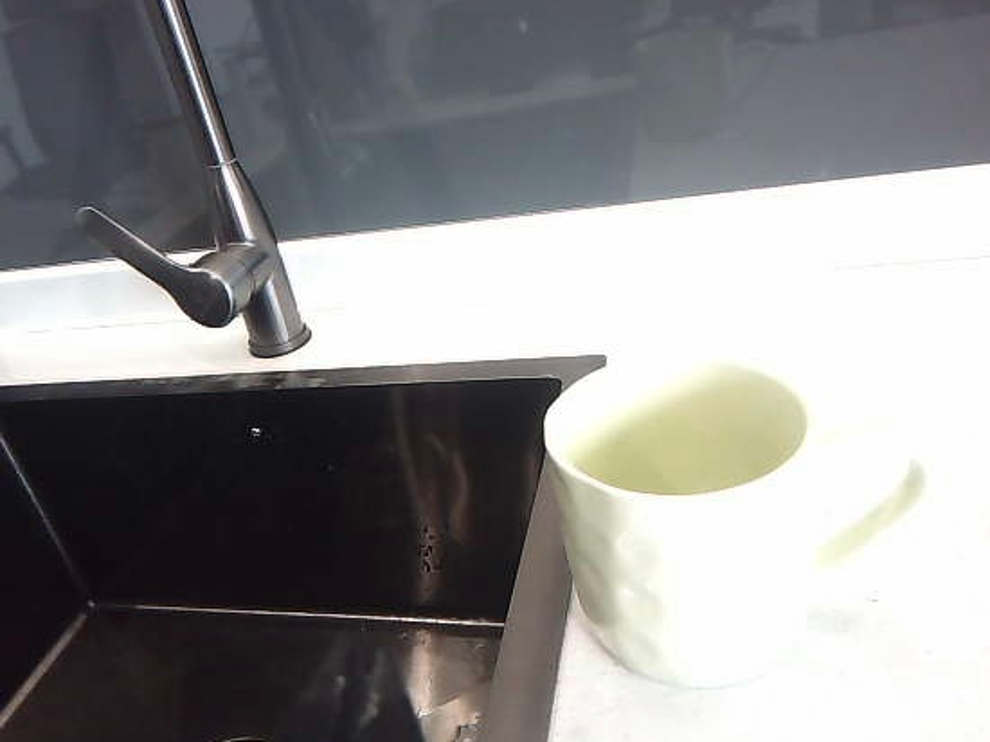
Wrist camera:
Left/right direction to push the mug to the faucet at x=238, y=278: left.
In this shot, the vertical image direction of the mug with respect to the faucet is down.
toward the faucet, the camera-relative depth direction for the mug: farther
